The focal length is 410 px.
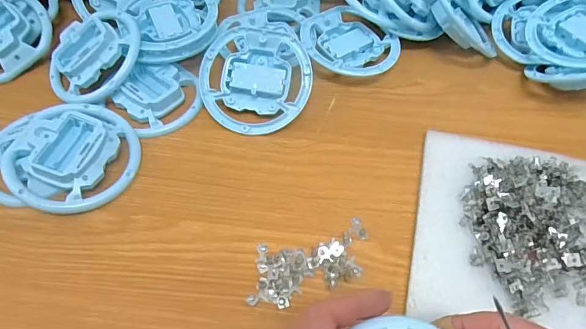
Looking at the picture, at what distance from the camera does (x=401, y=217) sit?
0.339 meters

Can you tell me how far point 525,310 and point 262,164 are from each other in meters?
0.231

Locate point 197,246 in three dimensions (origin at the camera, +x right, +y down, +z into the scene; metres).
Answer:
(-0.074, 0.064, 0.320)

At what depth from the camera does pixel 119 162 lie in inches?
14.33

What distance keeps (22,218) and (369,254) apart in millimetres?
279

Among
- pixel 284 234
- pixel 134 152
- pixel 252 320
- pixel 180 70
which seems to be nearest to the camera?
pixel 252 320

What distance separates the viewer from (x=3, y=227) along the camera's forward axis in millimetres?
329

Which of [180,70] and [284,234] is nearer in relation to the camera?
[284,234]

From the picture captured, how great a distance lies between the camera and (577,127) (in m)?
0.411

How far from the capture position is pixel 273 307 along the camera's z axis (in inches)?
11.60

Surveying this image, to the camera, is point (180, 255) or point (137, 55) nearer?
point (180, 255)

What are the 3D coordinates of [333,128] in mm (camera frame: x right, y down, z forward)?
(38, -35, 396)

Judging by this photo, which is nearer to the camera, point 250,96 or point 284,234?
point 284,234

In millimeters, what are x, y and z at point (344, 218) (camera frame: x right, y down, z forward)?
(43, 44, 339)

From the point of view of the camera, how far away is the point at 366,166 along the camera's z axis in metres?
0.372

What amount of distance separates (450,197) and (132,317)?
259 mm

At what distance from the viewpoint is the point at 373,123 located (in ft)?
1.322

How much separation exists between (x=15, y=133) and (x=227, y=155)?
0.182 metres

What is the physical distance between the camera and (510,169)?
1.145 ft

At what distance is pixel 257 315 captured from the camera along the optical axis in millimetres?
290

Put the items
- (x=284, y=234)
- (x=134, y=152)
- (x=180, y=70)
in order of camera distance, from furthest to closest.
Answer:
(x=180, y=70), (x=134, y=152), (x=284, y=234)
